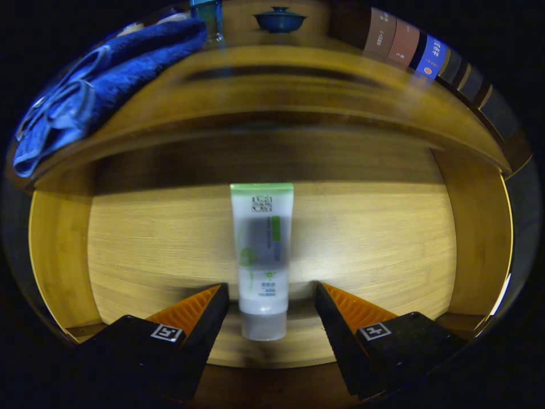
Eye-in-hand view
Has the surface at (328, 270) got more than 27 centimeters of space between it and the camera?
No
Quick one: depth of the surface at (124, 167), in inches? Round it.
Roughly 7 inches from the viewpoint.
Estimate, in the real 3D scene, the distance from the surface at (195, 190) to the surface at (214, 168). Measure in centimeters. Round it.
~3 centimeters
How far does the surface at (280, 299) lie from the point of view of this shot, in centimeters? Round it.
12 centimeters or so.
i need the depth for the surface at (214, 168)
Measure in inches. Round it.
Somewhere near 7 inches.
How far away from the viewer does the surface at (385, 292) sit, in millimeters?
I'd say 137 millimeters.
